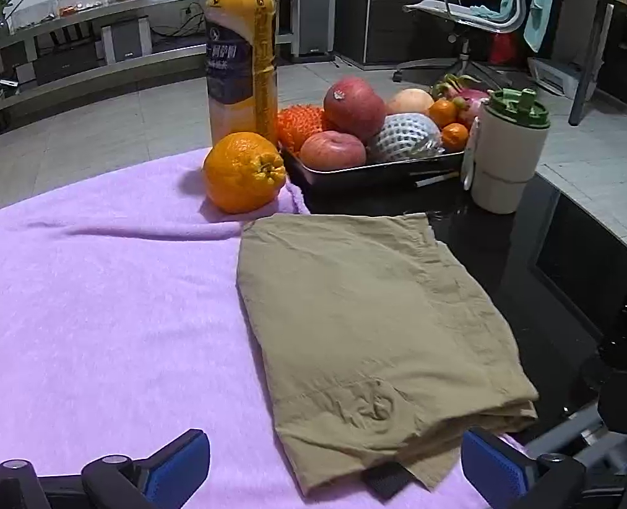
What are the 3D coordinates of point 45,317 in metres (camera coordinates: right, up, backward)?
(-0.275, -0.055, -0.409)

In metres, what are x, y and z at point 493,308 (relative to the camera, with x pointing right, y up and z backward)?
(0.165, -0.047, -0.397)

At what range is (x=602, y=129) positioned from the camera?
6.231 feet

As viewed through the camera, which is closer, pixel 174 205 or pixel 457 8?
pixel 174 205

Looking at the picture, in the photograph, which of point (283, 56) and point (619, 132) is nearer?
point (619, 132)

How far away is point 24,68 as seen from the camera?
185.2 cm

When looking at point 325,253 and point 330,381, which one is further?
point 325,253

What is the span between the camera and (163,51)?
2.024 metres

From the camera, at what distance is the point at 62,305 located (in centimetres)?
42.2

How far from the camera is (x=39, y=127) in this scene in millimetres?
1876

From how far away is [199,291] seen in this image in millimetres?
435

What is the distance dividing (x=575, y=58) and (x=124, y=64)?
239.0 centimetres

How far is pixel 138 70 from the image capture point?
2.138 m

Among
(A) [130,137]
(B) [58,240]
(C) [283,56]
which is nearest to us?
(B) [58,240]

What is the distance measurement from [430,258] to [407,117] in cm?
22.7

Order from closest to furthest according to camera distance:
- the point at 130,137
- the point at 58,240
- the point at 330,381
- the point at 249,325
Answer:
the point at 330,381 → the point at 249,325 → the point at 58,240 → the point at 130,137

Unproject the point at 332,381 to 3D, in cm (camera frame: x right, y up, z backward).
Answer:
(1.4, -9.4, -33.3)

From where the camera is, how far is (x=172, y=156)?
2.164 ft

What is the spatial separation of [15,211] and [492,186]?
65.8cm

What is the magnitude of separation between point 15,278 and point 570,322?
0.614 metres

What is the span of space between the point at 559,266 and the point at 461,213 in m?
0.141

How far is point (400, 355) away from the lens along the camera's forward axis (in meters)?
0.349

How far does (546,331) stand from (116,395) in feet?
1.301
